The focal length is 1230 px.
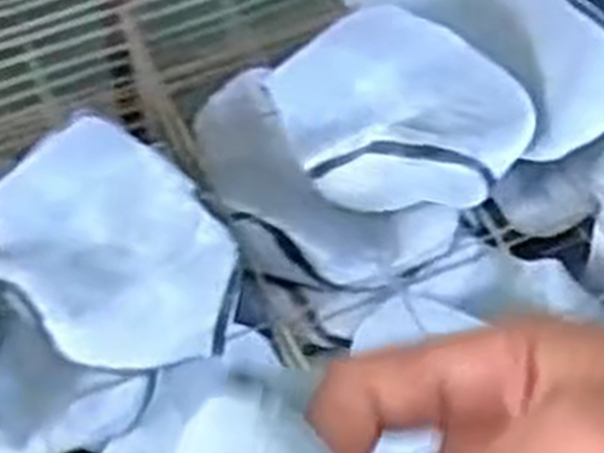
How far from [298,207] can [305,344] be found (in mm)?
121

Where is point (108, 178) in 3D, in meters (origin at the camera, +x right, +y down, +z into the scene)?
(-0.171, -0.042, 1.081)

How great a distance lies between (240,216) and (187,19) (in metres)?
0.288

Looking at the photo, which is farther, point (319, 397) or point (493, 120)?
point (493, 120)

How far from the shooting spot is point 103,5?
48.66 inches

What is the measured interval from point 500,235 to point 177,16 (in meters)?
0.419

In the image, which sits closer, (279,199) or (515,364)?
(515,364)

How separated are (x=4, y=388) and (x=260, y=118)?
0.341 metres

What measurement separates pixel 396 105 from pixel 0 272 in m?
0.379

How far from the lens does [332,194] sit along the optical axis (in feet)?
3.479

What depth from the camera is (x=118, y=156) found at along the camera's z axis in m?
1.096

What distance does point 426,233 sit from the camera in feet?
3.520

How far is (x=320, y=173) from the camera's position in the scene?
3.510ft

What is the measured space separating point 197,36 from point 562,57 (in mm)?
382

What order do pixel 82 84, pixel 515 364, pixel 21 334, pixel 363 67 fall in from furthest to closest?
pixel 82 84, pixel 363 67, pixel 21 334, pixel 515 364

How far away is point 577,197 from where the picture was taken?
108.3 cm

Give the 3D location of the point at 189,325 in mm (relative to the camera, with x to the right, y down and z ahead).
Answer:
(-89, 78, 962)

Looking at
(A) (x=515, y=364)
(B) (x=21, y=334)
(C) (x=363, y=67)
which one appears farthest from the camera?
(C) (x=363, y=67)

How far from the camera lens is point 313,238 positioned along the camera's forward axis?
105.5 centimetres

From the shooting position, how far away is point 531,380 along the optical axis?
0.289 metres

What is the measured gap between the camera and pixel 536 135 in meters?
1.053

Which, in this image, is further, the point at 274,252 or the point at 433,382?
the point at 274,252

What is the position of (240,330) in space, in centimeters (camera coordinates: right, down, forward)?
(-5.1, 8.6, 101.4)
